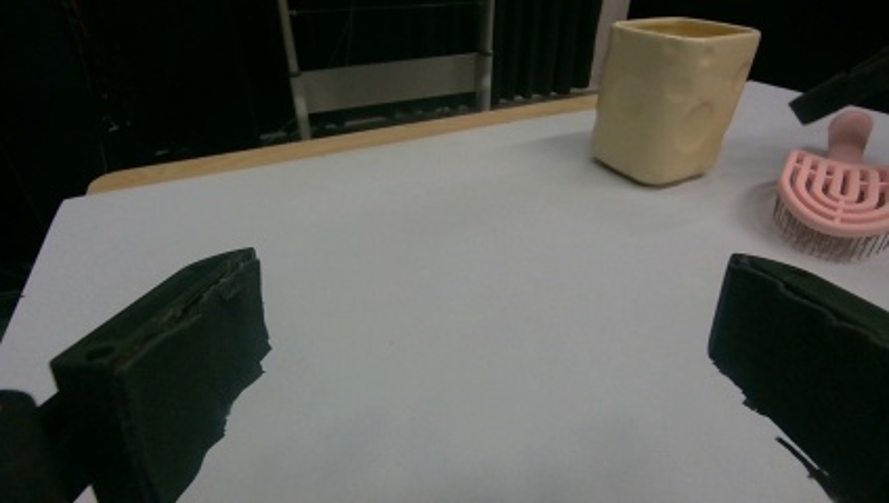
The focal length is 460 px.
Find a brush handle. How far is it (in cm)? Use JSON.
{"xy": [850, 126], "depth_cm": 37.5}
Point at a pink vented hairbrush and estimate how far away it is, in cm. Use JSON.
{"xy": [831, 204], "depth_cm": 28.4}
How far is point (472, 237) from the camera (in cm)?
30.3
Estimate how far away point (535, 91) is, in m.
2.439
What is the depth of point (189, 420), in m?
0.066
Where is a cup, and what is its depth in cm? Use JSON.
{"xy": [680, 57], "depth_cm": 30.3}
